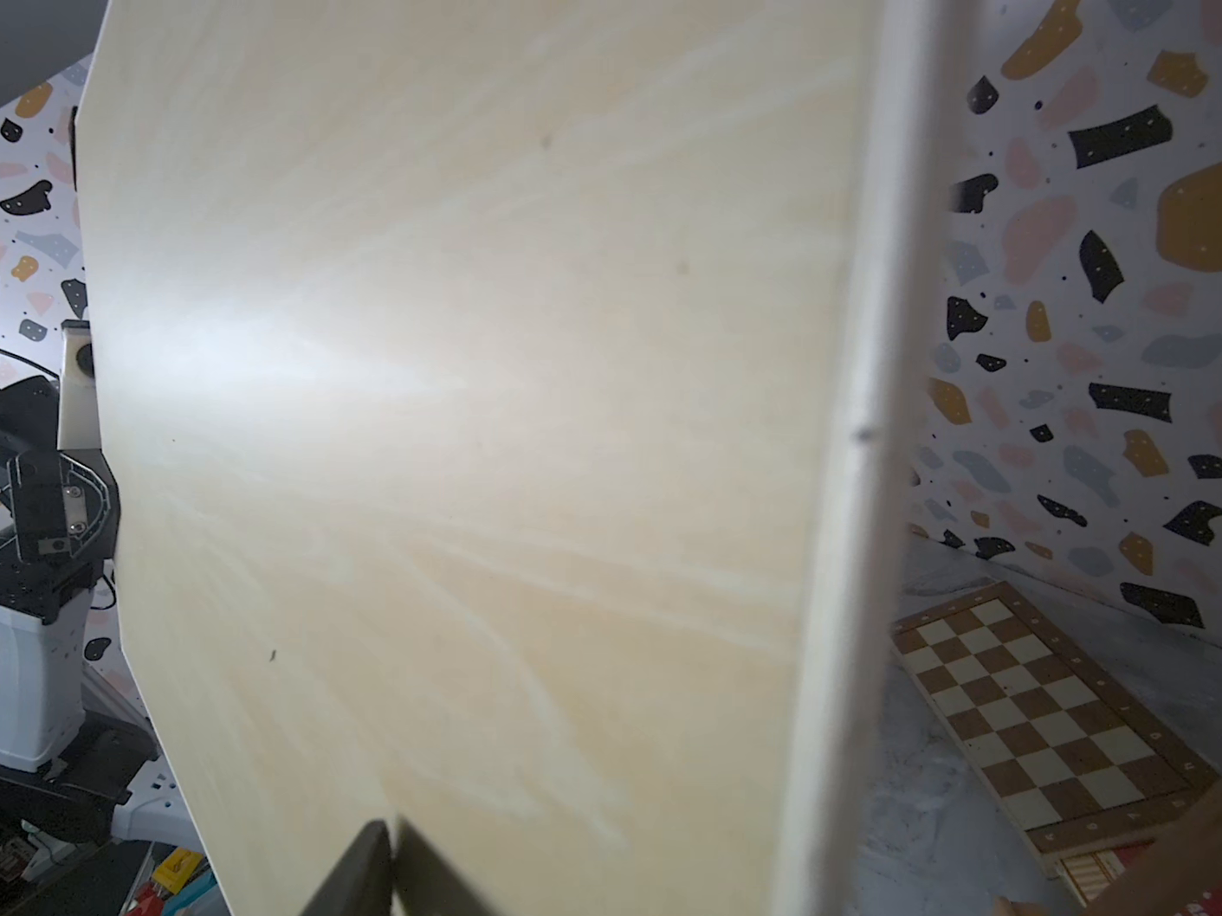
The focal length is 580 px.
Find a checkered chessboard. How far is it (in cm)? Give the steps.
Position in the image: (1091, 777)
Edge pixels: (974, 766), (1104, 671)
Apparent size = sqrt((1104 - 974)^2 + (766 - 671)^2) = 161 px
Real size ≈ 12.8 cm
Distance = focal length * real size / apparent size = 580 * 12.8 / 161 = 46.1 cm
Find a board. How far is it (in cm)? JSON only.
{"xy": [502, 355], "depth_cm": 6.0}
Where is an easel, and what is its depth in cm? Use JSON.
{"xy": [1218, 838], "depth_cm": 25.6}
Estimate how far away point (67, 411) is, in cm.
37.5
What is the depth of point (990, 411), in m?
0.566
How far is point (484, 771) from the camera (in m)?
0.075
